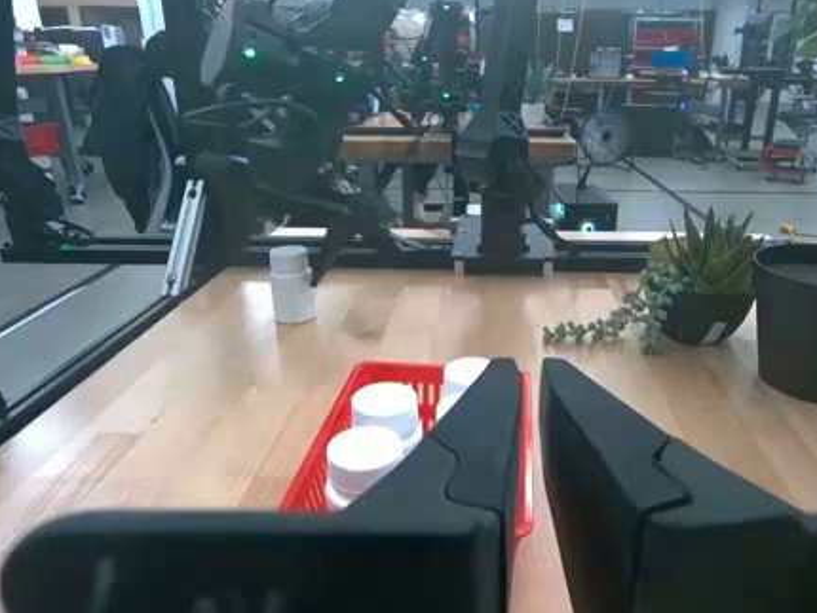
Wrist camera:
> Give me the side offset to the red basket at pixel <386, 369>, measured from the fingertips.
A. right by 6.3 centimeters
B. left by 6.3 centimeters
B.
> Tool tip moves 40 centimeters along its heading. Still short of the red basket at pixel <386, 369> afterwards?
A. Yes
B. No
B.
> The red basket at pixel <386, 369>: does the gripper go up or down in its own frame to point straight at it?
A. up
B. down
B.
